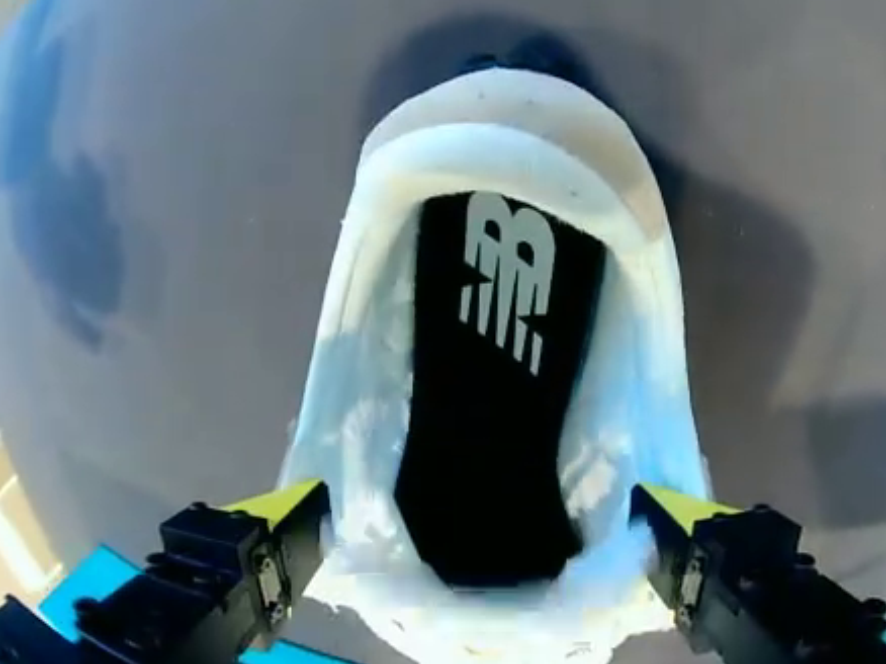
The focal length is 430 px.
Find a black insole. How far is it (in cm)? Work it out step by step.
Position in the image: (488, 438)
Edges: (413, 385), (568, 398)
Size in pixels = sqrt((568 - 413)^2 + (398 - 385)^2) = 156 px
True size: about 5.3 cm
Distance = focal length * true size / size in pixels = 430 * 5.3 / 156 = 14.6 cm
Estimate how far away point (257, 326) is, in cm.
19.7
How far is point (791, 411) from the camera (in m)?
0.178
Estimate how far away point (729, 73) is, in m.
0.141
